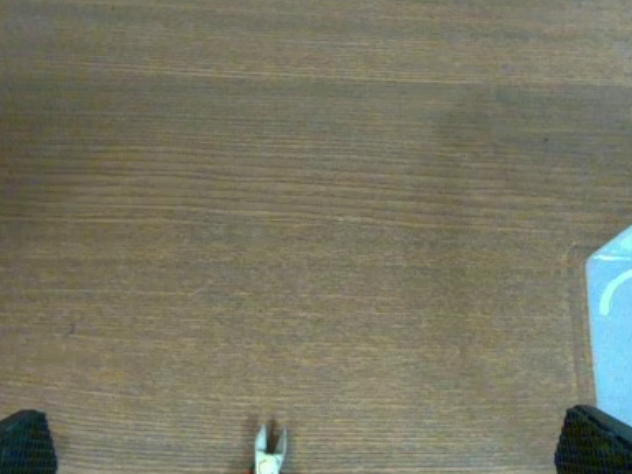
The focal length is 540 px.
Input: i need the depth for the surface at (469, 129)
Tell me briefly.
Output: I'd say 353mm.
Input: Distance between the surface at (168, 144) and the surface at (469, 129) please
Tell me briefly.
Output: They're about 198mm apart.
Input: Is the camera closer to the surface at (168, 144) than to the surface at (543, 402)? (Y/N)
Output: N.
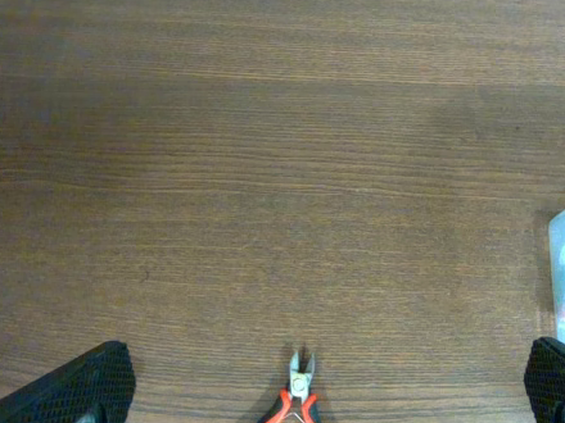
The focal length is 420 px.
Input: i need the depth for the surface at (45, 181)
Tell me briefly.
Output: I'd say 365mm.
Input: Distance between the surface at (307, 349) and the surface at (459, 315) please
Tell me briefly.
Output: They're about 112mm apart.
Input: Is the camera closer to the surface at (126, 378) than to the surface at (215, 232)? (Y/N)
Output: Y.
